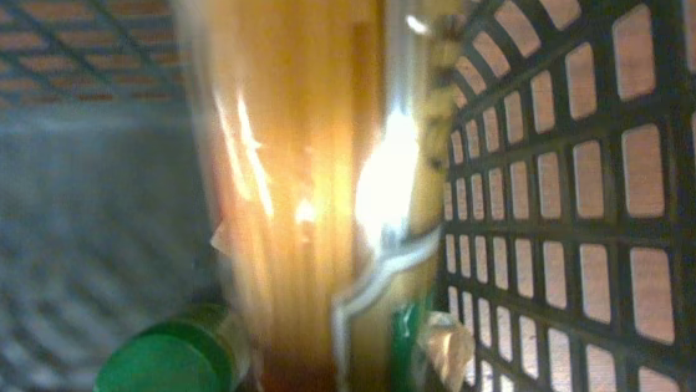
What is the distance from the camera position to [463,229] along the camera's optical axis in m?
0.234

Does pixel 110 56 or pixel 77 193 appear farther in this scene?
pixel 77 193

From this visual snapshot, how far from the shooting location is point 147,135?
29.3cm

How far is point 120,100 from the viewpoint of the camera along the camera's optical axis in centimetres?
26.9

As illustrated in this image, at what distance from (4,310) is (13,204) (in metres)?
0.076

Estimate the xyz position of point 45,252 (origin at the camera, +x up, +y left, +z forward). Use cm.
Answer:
(-4.1, 22.0, 29.0)

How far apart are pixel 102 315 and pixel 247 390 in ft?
0.919

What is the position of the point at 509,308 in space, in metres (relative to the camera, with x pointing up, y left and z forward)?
(-0.054, -0.077, 0.192)

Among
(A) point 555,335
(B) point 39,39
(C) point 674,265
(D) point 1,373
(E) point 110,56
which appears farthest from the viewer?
(D) point 1,373

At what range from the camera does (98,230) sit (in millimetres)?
292

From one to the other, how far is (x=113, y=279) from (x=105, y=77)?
0.468 ft

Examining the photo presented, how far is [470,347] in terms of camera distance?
0.777 ft

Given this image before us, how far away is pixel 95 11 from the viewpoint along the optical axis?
0.181 metres

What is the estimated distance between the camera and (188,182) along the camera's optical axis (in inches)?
11.68

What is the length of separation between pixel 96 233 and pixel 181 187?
7.0 cm

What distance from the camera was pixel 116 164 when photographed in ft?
0.962

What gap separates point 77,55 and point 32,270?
0.562ft

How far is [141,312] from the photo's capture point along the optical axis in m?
0.289

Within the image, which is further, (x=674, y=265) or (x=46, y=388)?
(x=46, y=388)

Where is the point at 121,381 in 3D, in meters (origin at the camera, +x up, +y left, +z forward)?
(-0.097, 0.118, 0.208)

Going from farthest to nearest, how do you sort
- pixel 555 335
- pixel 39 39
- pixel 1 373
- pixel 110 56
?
pixel 1 373
pixel 110 56
pixel 39 39
pixel 555 335

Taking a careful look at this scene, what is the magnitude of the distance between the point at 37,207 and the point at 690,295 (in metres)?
0.365
